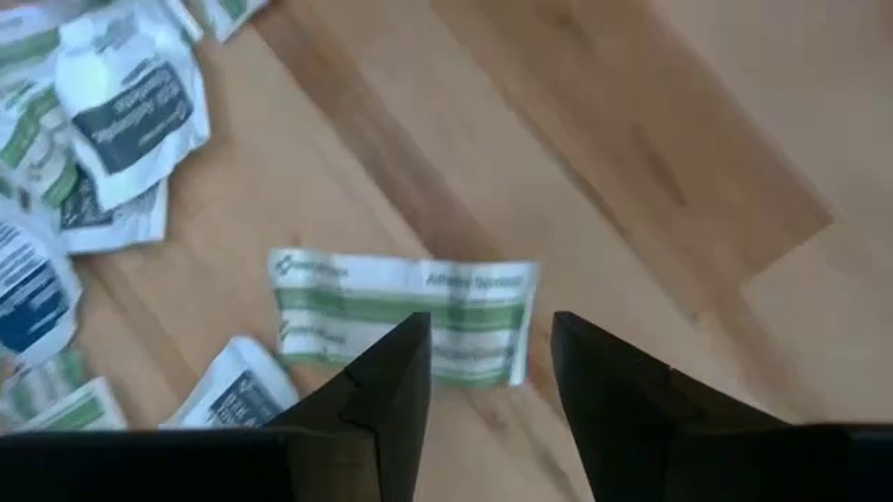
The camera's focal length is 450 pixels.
To push the green-and-white packet at (x=88, y=410) away from the long green-striped strip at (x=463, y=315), should I put my hand on the right or left side of the green-and-white packet at (x=88, y=410), as seen from the camera?
Right.
When passing the green-and-white packet at (x=88, y=410) over to the long green-striped strip, does the object travel leftward in the photo?
No.
Turn the image upside down: which of the green-and-white packet at (x=88, y=410) or the long green-striped packet at (x=345, y=294) would now appear higher?
The green-and-white packet.
Sideways bump of the long green-striped packet at (x=345, y=294) with the gripper: trailing edge is right or left, camera view?
Right.
